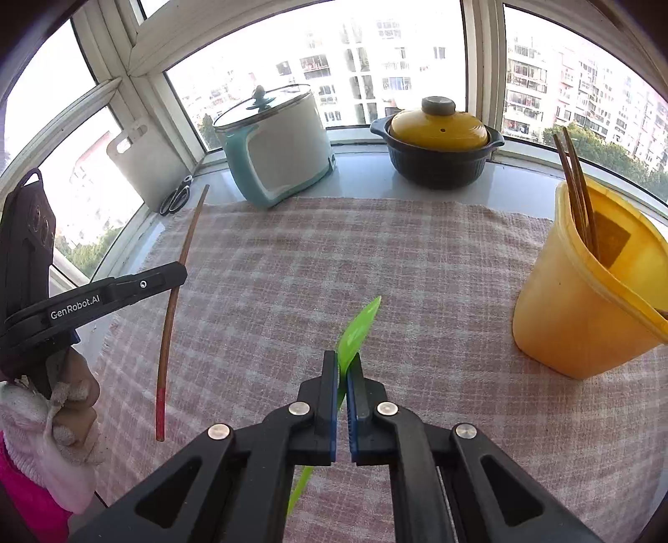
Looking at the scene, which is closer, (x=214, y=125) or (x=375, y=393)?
(x=375, y=393)

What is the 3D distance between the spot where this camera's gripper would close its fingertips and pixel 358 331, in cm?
2.3

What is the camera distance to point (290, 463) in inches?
2.55

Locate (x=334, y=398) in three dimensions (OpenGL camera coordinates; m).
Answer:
(-0.001, -0.039, -0.088)

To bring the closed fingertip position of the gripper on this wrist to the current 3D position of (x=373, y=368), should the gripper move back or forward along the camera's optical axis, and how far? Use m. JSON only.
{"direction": "forward", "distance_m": 0.096}

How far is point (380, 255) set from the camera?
289 millimetres

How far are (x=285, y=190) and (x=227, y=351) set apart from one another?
0.816ft

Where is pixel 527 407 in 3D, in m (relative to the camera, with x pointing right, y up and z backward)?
(0.173, -0.106, -0.168)

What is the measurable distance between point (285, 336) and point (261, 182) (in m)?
0.21

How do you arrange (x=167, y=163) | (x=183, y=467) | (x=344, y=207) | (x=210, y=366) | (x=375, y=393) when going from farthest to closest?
(x=167, y=163), (x=344, y=207), (x=210, y=366), (x=375, y=393), (x=183, y=467)

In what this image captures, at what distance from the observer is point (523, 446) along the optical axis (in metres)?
0.15

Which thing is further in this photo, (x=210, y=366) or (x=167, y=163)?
(x=167, y=163)

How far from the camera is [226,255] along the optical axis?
34.6 centimetres

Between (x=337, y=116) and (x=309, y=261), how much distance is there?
0.34 metres

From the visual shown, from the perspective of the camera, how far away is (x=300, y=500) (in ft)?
0.56

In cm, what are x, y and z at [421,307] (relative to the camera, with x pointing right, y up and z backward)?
(8.4, -1.6, -24.6)

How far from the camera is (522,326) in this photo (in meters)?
0.19

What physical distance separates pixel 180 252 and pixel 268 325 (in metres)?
0.25

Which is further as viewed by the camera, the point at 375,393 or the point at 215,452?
the point at 375,393

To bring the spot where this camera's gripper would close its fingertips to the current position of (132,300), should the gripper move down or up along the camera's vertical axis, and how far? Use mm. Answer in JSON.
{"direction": "up", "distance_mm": 30}

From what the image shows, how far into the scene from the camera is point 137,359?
28.5 centimetres

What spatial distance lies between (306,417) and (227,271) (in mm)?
297

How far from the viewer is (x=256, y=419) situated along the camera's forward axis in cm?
21.8

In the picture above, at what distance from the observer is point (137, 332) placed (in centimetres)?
31.1

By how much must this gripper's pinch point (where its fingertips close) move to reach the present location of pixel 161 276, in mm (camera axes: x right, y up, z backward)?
(-124, 47, -21)

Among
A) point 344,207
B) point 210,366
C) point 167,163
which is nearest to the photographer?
point 210,366

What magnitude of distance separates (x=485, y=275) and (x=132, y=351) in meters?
0.49
